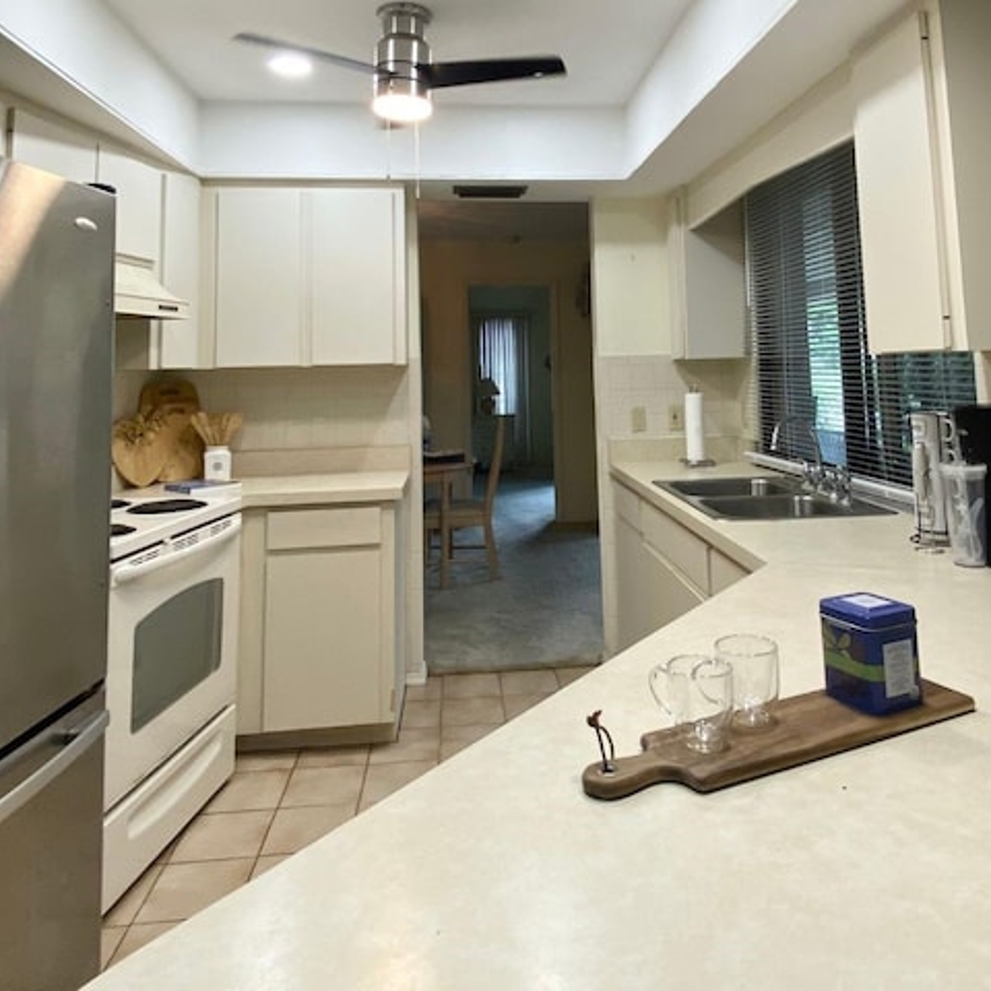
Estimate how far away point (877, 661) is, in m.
0.814
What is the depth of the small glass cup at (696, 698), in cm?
76.5
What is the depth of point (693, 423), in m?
3.014
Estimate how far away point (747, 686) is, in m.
0.816
